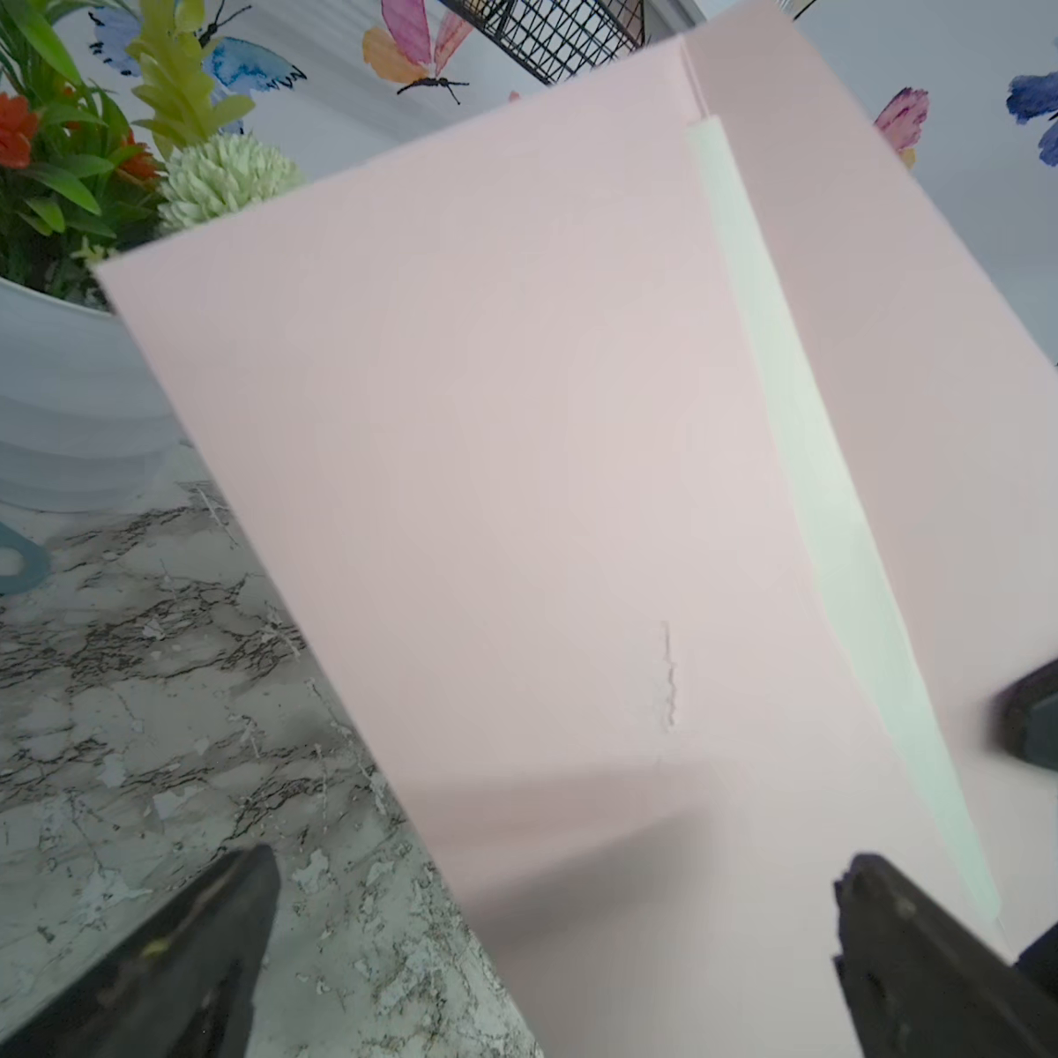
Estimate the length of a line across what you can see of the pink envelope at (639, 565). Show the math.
Real size: about 14.4 cm
Opposite edges: (358, 727), (1030, 341)
Size in pixels = sqrt((1030 - 358)^2 + (727 - 341)^2) = 775 px
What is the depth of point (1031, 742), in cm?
12.3
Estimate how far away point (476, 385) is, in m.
0.10
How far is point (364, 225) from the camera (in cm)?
8.9
